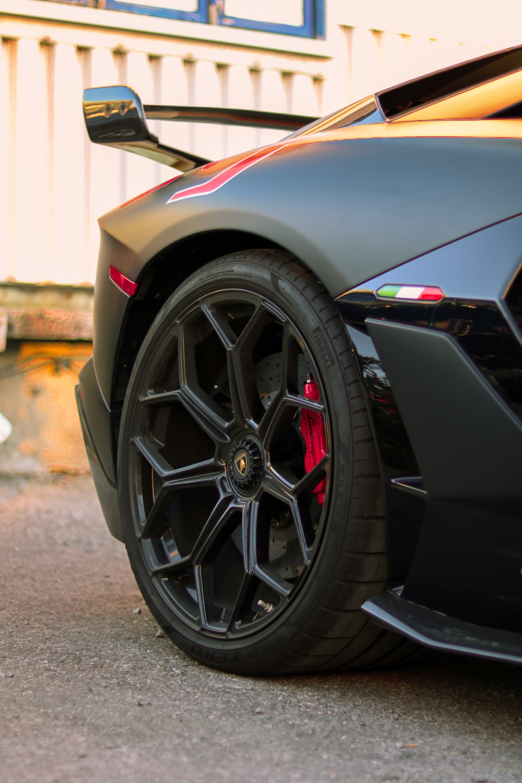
Query: What depth does the camera see the wheel center cap at 245,463 at?
Result: 6.2 ft
Query: is the tire at 268,509 further away than 3 ft from cam
True or false?
Result: true
Query: What depth would a depth sensor at the camera report for the red brake caliper at 313,436?
Result: 6.0 ft
Query: Which is closer to where the photo was taken from, the rear wing spoiler at 135,132 or point 329,530?
Result: point 329,530
Query: Can you tell how far point 310,322 is from the camera?
Result: 5.8 ft
Query: What is the depth value of point 104,322?
Result: 7.2 ft
Query: What's the depth to point 338,249?
Result: 5.6 ft
Query: Give the 3D distance separating the tire at 268,509 and the wheel center cap at 245,463.
Result: 0.3 ft
